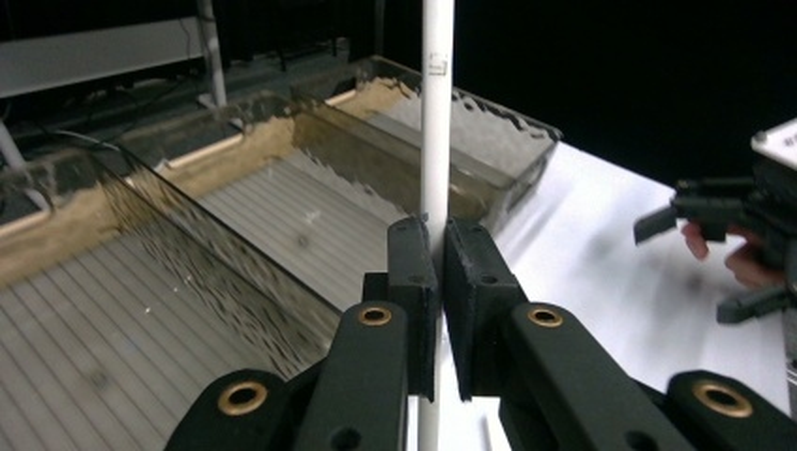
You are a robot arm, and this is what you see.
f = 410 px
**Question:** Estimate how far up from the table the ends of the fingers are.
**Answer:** 0.187 metres.

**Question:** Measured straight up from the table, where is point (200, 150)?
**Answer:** 0.038 metres.

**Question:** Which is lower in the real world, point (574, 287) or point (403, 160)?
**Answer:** Point (574, 287).

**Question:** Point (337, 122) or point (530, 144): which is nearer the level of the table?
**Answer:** Point (530, 144).

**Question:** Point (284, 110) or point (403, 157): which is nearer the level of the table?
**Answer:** Point (284, 110).

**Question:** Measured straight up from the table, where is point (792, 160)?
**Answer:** 0.154 metres.

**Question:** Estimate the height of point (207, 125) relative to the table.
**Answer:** 0.060 metres.

